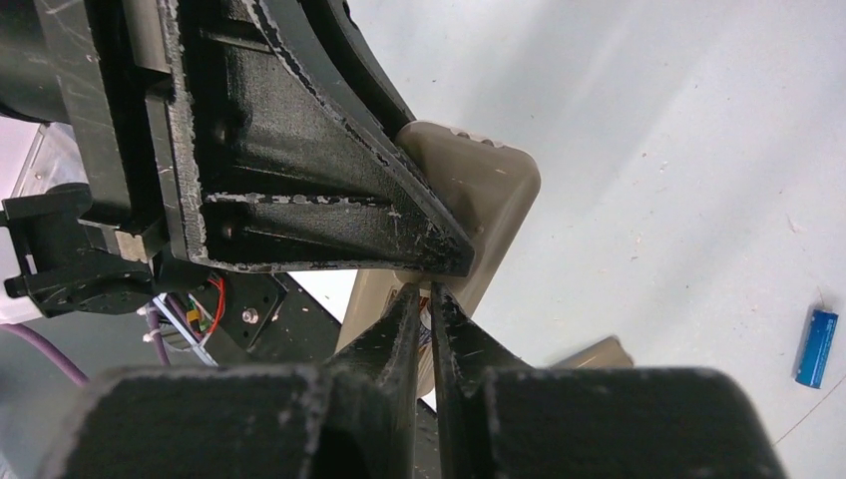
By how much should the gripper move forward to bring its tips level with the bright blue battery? 3.4 cm
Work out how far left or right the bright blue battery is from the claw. right 22.0 cm
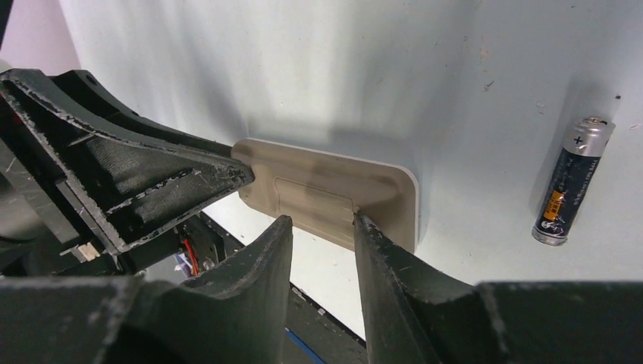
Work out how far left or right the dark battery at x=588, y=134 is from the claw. right 7.6 cm
